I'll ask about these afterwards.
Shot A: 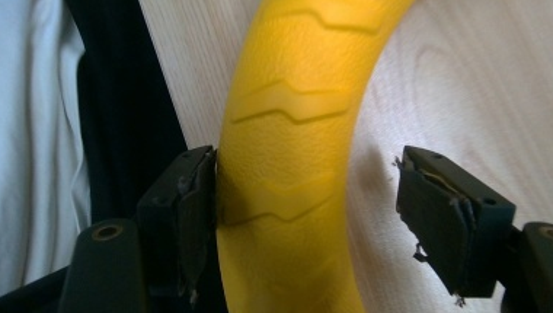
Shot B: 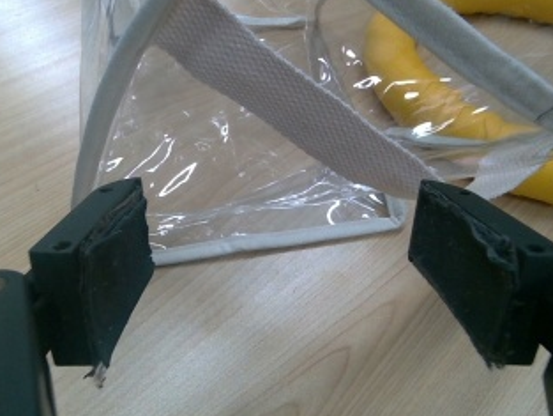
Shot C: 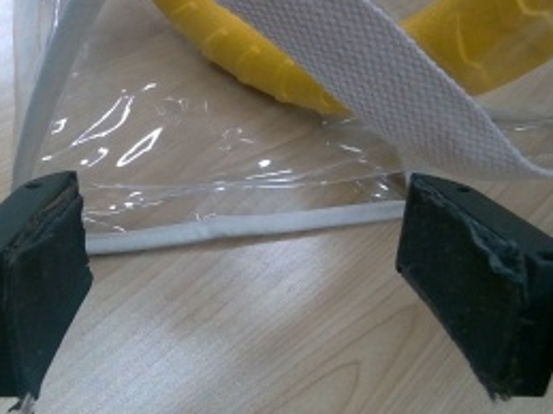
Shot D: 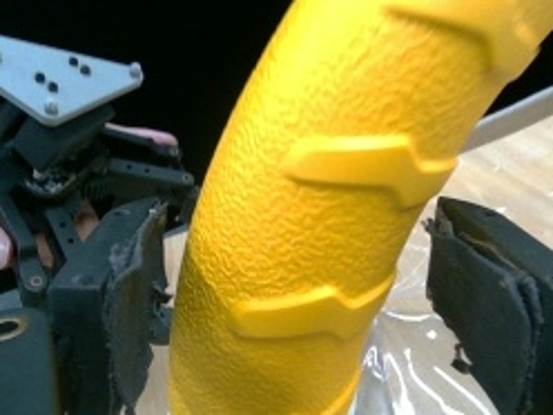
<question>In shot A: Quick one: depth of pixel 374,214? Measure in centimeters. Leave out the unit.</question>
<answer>12.4</answer>
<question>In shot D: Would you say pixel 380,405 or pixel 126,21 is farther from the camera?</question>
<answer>pixel 126,21</answer>
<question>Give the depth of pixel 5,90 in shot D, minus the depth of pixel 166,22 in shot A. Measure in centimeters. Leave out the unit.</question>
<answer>8.0</answer>
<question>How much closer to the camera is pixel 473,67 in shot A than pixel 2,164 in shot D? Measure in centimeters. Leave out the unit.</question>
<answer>11.6</answer>
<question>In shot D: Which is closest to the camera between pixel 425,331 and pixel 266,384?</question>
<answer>pixel 266,384</answer>
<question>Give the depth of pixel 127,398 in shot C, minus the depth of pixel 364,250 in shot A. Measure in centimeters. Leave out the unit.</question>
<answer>5.1</answer>
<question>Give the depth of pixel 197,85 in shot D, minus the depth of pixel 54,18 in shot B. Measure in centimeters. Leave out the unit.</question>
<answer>80.2</answer>
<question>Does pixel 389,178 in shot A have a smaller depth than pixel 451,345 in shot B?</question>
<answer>yep</answer>
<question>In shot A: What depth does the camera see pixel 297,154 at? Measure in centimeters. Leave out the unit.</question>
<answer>7.6</answer>
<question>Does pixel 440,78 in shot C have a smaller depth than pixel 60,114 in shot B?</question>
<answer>yep</answer>
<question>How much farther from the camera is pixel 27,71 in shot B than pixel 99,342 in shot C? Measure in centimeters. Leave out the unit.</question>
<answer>13.1</answer>
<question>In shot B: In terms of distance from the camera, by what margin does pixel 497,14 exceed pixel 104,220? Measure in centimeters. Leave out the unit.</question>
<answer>32.6</answer>
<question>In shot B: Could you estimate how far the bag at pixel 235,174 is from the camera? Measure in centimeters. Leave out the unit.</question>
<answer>26.8</answer>
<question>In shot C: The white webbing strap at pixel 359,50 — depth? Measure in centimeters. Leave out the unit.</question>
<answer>11.1</answer>
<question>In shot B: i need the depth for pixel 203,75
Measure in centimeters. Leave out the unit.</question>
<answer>12.7</answer>
